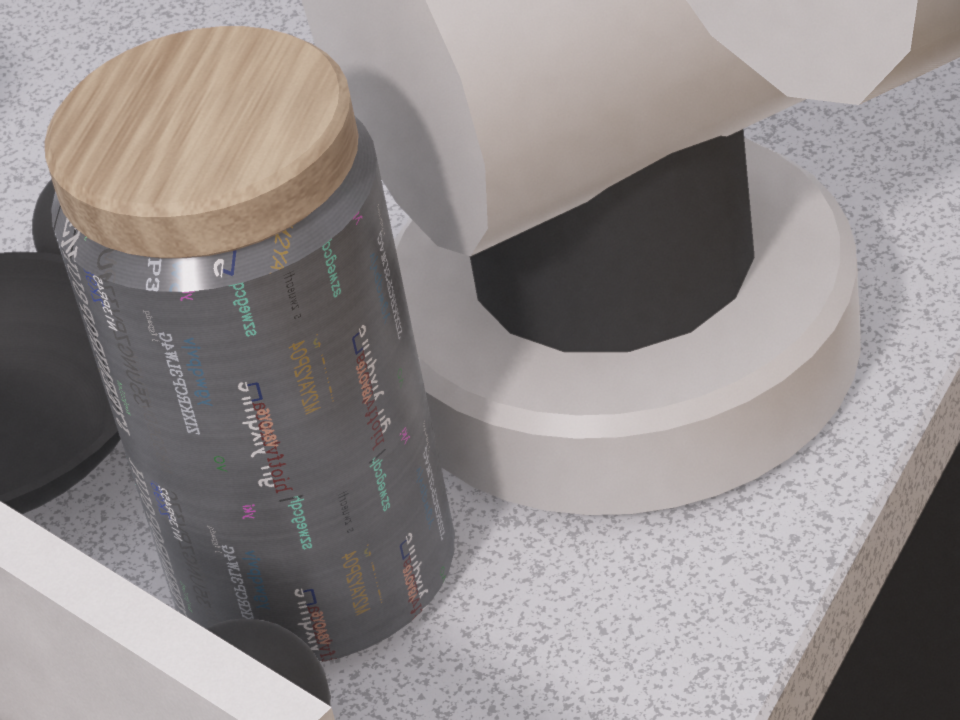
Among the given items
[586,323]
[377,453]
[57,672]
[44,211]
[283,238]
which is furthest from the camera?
[44,211]

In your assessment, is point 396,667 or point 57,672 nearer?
point 57,672

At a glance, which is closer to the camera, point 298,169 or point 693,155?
point 298,169

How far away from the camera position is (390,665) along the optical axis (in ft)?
2.055

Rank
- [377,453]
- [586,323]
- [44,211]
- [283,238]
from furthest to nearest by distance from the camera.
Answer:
1. [44,211]
2. [586,323]
3. [377,453]
4. [283,238]

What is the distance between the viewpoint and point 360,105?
0.632 meters

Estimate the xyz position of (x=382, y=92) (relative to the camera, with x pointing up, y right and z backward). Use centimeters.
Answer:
(6.4, -2.3, -61.2)

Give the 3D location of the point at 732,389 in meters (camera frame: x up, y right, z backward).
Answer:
(-0.007, 0.062, -0.632)

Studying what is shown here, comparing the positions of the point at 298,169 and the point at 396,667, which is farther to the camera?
the point at 396,667

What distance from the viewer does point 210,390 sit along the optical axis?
1.845 feet

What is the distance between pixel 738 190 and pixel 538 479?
88 millimetres

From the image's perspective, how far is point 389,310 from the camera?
1.901ft

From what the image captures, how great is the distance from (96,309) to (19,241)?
220mm

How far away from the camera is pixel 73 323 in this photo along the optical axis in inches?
28.33

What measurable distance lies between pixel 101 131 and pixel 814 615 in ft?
0.679

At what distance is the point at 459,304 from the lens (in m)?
0.669

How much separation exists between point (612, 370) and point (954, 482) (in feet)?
1.363

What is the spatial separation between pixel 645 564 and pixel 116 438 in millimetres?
141

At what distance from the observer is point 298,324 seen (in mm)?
556

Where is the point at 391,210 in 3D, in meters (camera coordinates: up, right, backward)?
(0.044, -0.026, -0.759)

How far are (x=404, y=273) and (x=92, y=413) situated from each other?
0.096m

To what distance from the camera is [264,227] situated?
54.0 cm

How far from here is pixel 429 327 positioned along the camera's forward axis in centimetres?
66.4
